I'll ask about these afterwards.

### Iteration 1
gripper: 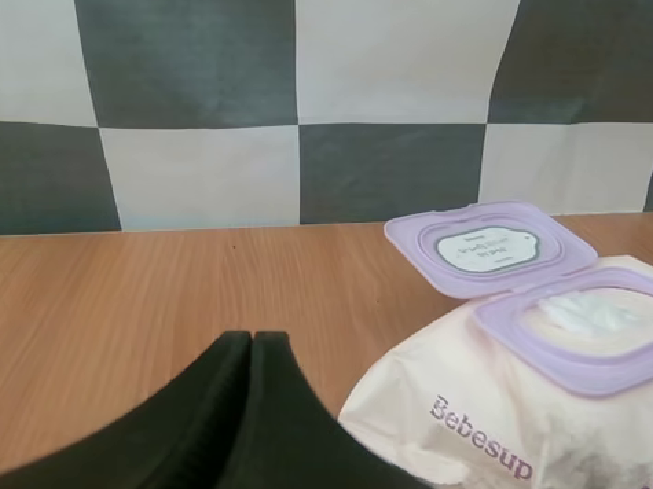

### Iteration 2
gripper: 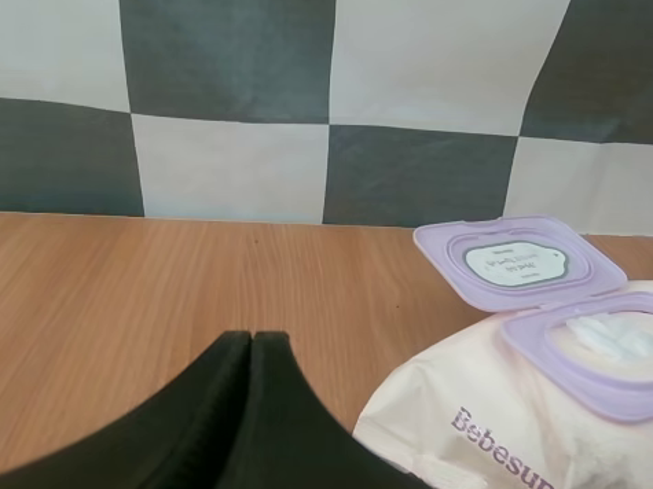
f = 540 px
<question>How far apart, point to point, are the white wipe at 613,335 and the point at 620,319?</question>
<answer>1.8 centimetres</answer>
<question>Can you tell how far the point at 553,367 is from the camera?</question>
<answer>21.7 centimetres</answer>
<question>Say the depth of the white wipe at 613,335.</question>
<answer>23.9 centimetres</answer>
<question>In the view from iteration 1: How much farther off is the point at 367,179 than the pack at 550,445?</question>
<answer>26.8 centimetres</answer>
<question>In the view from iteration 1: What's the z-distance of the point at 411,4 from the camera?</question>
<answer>36.6 centimetres</answer>
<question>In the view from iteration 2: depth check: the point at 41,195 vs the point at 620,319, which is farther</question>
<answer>The point at 41,195</answer>
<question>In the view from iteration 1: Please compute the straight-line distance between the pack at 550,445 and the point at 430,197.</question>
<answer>30.1 centimetres</answer>
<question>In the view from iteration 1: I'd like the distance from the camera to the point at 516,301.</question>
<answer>25.0 centimetres</answer>
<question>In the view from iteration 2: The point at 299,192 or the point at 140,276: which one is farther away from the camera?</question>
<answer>The point at 299,192</answer>
